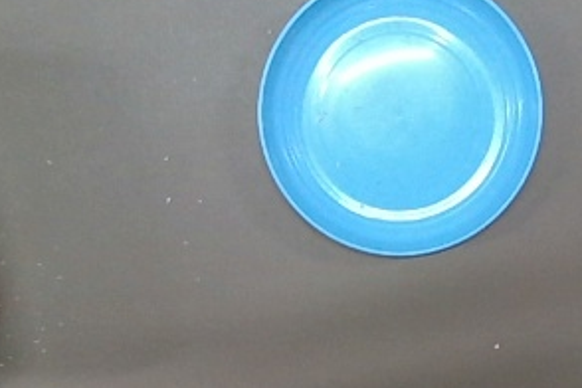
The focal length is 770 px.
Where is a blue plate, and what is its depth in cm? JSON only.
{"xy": [398, 115], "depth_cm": 55.4}
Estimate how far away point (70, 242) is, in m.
0.57
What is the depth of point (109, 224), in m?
0.57
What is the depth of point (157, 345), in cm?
58.8
